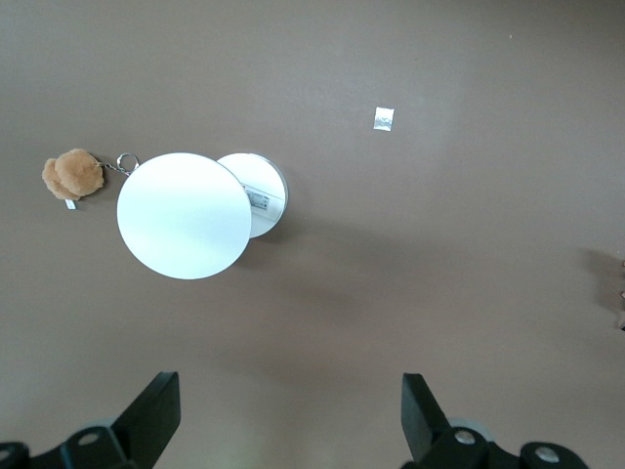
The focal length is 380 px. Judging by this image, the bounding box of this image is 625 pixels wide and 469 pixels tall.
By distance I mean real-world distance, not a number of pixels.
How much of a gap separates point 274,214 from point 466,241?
28.4cm

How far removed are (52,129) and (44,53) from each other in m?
0.10

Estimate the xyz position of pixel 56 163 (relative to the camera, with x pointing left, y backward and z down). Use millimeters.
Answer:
(358, -518, -104)

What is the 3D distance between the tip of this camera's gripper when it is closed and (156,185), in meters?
0.23

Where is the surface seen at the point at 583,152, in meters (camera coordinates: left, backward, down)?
(-0.376, -0.525, -0.120)

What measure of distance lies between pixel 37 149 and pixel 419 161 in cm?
55.0

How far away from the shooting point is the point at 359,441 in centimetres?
64.3

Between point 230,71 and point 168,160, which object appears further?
point 230,71

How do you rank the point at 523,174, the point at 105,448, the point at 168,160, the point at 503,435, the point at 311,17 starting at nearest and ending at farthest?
1. the point at 105,448
2. the point at 168,160
3. the point at 311,17
4. the point at 523,174
5. the point at 503,435

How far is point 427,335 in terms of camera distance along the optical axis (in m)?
0.59

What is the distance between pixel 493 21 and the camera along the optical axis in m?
0.49

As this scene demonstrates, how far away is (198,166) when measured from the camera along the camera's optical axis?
12.80 inches

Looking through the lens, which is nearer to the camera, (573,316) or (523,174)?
(523,174)

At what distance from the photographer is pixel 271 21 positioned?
0.50 meters

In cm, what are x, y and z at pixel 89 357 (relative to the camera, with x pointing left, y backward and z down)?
(37.3, -61.9, 19.5)

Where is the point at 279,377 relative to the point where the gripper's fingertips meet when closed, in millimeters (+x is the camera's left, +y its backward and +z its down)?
(48, -454, 165)

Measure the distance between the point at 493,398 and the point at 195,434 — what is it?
506 mm

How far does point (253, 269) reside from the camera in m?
0.58

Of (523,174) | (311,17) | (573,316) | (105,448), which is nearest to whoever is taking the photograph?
(105,448)

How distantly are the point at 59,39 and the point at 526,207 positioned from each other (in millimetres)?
692

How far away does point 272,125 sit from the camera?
0.53 m

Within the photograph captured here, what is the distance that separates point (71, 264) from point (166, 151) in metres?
0.24

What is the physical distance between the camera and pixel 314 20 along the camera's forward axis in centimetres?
49.5

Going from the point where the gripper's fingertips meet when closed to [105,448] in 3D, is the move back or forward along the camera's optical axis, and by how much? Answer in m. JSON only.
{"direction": "back", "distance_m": 0.065}

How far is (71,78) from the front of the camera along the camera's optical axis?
20.46 inches

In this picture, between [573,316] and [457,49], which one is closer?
[457,49]

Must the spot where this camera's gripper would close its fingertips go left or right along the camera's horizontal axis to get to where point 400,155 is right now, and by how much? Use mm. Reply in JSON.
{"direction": "right", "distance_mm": 130}
